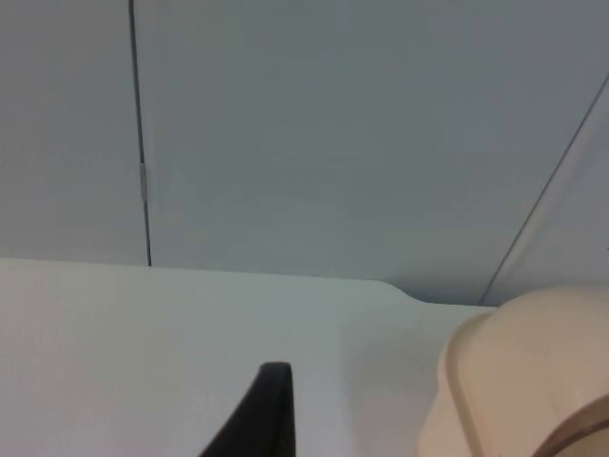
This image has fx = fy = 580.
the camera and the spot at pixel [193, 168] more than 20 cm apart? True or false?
true
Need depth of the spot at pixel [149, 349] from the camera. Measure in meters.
~0.577 m
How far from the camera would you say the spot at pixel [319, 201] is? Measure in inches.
~23.6 in
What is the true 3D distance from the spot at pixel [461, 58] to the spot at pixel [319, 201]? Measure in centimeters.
~19.4 cm
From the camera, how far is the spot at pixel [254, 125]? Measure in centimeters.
~52.9 cm
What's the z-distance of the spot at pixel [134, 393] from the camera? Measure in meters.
~0.540 m
